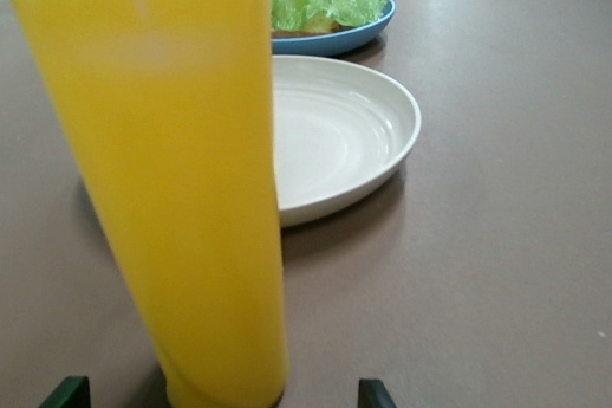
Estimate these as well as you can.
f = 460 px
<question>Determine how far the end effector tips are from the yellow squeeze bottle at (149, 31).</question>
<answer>13.0 centimeters.</answer>
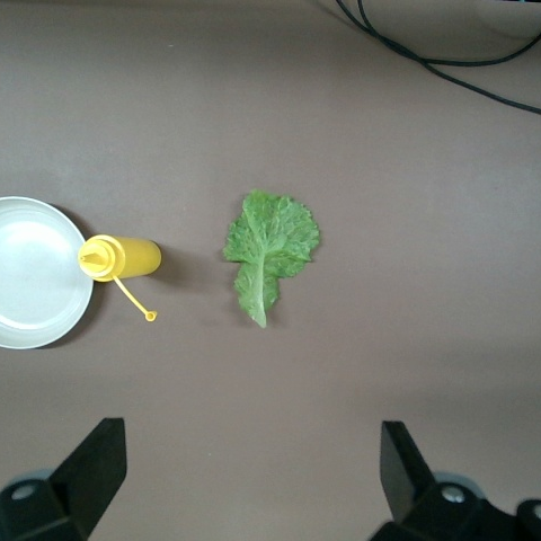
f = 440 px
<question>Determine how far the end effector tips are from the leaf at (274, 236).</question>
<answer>41.5 centimeters.</answer>
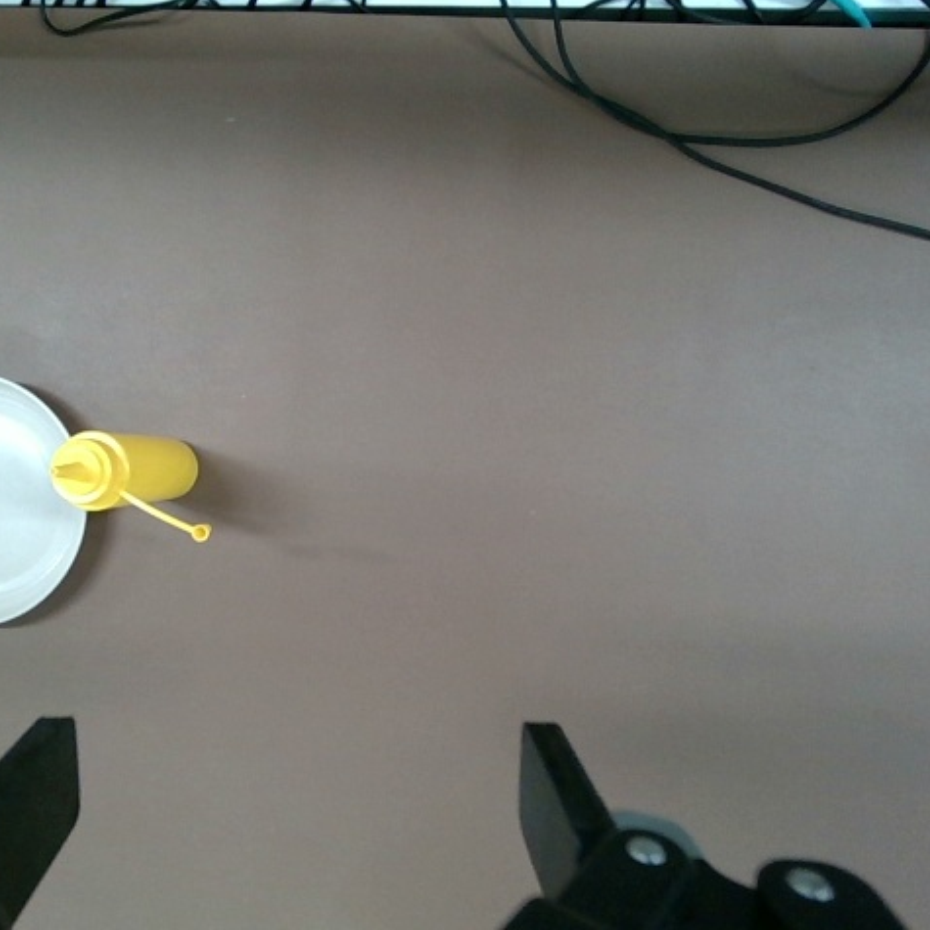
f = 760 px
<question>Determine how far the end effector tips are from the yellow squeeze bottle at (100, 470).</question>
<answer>31.2 centimeters.</answer>
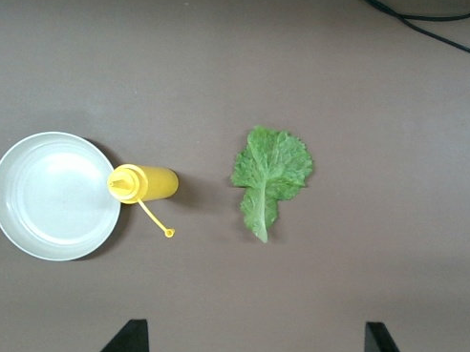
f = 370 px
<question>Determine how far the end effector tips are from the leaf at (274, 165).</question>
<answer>41.5 centimeters.</answer>
